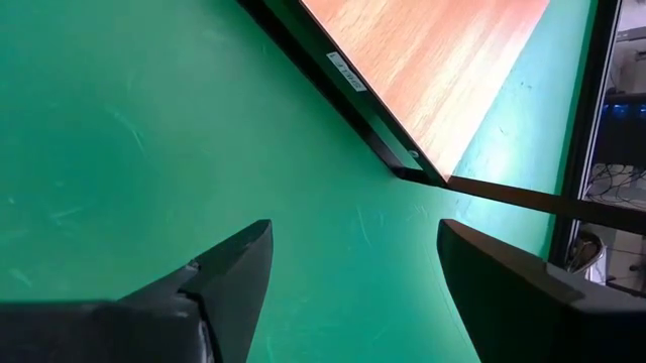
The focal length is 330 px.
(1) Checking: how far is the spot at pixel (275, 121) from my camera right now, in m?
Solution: That's 0.204 m.
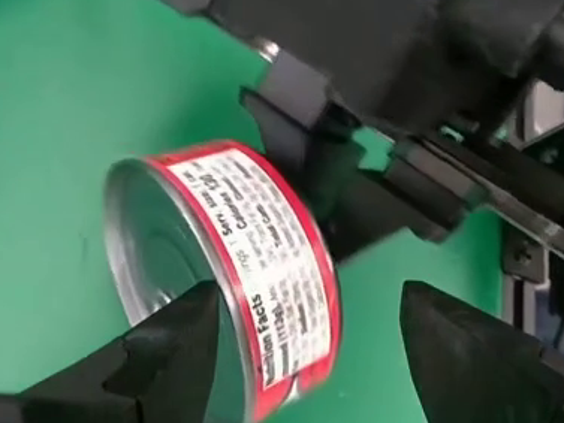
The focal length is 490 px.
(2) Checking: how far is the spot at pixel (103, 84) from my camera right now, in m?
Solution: That's 0.205 m.
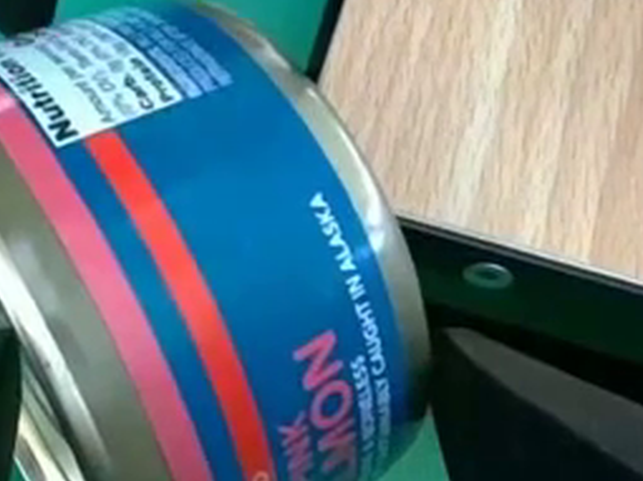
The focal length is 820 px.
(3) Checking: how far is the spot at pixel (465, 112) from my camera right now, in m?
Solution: That's 0.145 m.
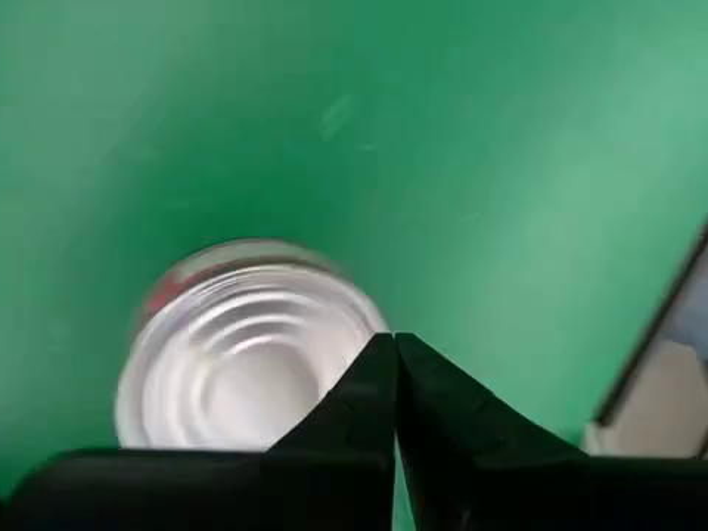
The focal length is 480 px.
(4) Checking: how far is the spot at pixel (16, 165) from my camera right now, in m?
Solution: That's 0.132 m.
